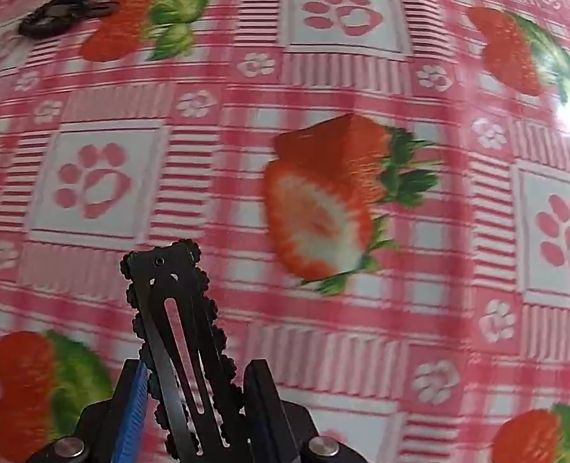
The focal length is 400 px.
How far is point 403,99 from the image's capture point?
0.193 metres

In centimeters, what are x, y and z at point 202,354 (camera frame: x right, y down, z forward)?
(-2.5, 3.9, 11.9)

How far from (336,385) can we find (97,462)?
0.108m

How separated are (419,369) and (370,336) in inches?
1.04

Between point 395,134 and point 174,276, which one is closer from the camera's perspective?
point 174,276

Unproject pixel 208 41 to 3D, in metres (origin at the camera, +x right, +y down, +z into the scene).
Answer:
(-0.040, -0.114, 0.212)

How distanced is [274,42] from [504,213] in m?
0.151

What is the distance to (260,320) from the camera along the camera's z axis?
0.164m

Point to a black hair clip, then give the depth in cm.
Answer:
(188,356), 11.7 cm

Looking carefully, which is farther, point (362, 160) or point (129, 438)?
point (362, 160)

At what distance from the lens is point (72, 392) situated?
0.155 metres

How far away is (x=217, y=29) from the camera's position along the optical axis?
215 mm

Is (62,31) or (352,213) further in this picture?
(62,31)

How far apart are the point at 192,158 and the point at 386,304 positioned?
0.113 m

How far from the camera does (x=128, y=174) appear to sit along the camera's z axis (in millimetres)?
187

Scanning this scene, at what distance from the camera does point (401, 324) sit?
0.160m

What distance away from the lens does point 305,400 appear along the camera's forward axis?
153 mm

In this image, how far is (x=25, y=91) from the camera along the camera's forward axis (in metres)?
0.212
